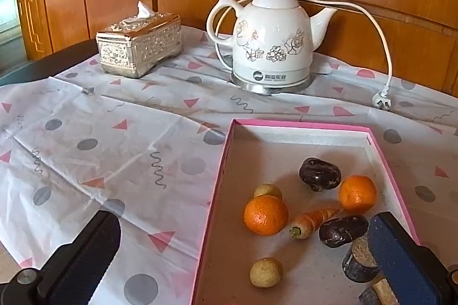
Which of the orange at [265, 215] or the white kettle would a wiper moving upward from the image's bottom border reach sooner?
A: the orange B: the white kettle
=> A: the orange
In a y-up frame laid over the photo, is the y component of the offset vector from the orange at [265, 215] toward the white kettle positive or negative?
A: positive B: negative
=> A: positive
